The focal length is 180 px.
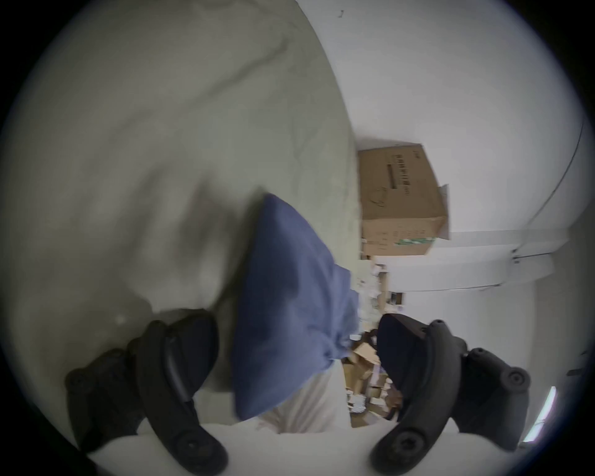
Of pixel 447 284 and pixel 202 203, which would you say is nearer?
pixel 202 203

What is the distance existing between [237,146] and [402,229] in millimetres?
1000

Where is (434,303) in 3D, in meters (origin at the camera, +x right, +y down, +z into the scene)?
(2.364, 1.127, 2.323)

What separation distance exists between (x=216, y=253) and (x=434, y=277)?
3.428 meters

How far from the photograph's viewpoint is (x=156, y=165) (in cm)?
5.7

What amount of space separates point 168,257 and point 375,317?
120.2 cm

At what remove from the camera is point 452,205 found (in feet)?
4.326

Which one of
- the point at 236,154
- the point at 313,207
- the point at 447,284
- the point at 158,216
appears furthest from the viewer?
the point at 447,284

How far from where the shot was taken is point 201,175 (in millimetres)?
81

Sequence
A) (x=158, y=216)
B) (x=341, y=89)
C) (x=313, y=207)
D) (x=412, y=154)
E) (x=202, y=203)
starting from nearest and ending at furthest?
(x=158, y=216) < (x=202, y=203) < (x=313, y=207) < (x=341, y=89) < (x=412, y=154)

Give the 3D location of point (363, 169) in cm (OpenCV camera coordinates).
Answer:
(42.6, -45.1, 103.4)

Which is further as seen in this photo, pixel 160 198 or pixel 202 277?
pixel 202 277

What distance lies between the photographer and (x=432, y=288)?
240.0cm

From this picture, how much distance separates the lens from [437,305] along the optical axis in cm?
229.3

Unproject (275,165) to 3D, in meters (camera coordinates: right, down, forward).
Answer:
(-0.020, -0.064, 0.147)

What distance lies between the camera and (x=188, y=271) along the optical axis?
0.252ft

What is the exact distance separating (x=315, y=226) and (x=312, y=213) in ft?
0.065

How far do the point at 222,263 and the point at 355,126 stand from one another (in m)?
1.203

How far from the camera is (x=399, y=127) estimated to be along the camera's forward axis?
0.867 m

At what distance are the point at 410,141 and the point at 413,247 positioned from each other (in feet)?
2.419

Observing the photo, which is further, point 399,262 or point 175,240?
point 399,262

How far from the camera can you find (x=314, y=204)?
0.767 feet

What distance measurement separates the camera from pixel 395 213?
2.695 ft
